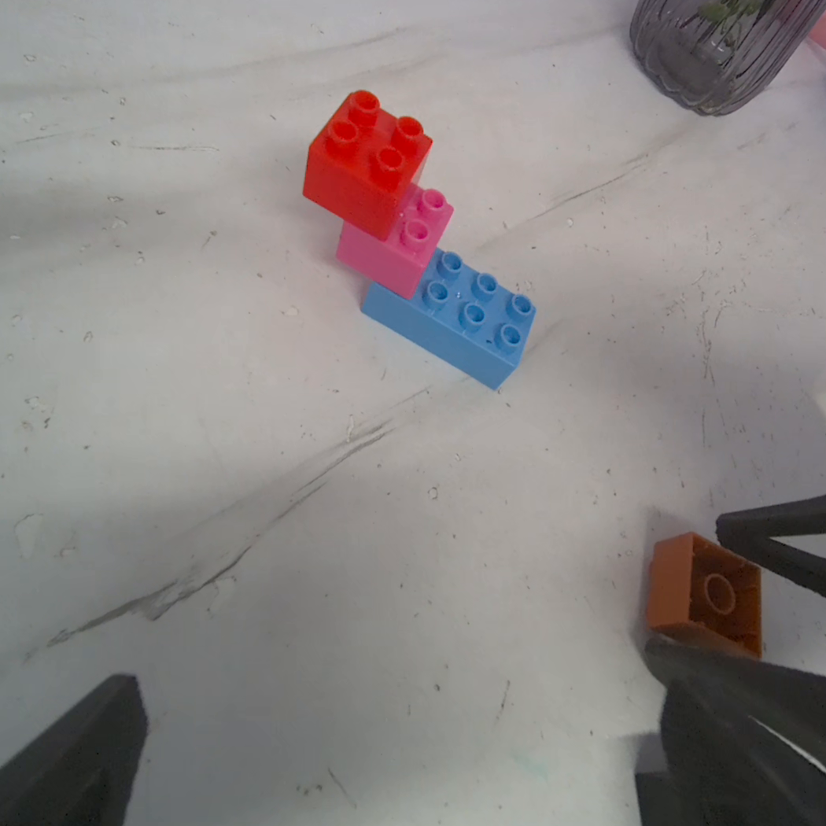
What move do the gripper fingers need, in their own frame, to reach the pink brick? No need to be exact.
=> 1 centimetre to the left; 5 centimetres up; 12 centimetres forward
